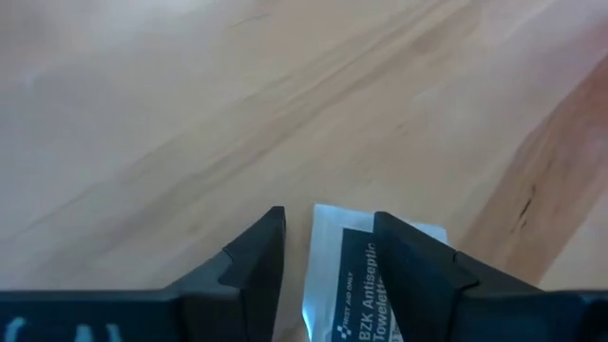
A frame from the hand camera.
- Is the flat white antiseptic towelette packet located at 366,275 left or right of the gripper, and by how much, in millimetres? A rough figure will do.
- 9 millimeters right
